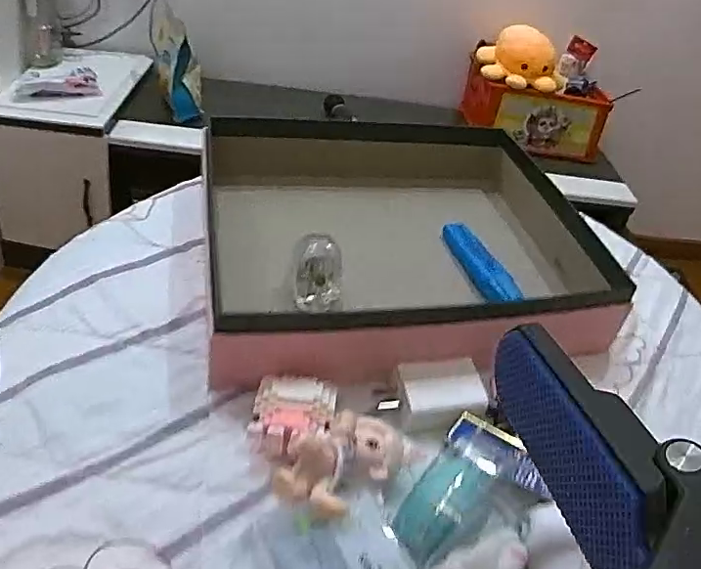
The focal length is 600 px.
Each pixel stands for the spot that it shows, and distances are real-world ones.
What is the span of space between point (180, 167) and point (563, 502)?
1185mm

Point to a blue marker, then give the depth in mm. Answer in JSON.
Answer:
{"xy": [483, 262], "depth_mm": 449}

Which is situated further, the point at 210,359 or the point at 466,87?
the point at 466,87

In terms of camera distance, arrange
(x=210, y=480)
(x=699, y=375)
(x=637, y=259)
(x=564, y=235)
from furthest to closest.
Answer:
1. (x=637, y=259)
2. (x=564, y=235)
3. (x=699, y=375)
4. (x=210, y=480)

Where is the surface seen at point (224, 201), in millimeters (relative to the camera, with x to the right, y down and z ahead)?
(-102, -66, 478)

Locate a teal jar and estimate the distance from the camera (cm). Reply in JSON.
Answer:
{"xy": [452, 502], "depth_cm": 27.4}

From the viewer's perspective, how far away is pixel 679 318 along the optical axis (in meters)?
0.456

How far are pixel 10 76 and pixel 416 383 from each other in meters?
1.264

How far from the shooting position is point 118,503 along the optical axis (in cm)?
27.0

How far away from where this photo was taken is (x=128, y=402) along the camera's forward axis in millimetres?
319

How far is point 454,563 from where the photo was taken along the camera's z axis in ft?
0.788

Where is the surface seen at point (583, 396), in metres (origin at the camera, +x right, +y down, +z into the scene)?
(0.038, 0.020, 0.093)

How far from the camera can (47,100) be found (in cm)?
112.6

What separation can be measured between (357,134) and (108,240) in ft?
0.758

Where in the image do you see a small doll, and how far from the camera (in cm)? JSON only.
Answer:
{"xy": [334, 462], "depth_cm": 27.4}

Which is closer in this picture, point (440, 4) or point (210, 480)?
point (210, 480)

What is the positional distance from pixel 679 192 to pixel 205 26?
1.510m

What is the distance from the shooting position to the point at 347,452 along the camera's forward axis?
28.3cm

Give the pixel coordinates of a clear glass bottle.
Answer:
[320, 275]

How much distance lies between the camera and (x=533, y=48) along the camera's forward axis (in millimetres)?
1213

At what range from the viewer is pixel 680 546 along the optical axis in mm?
61
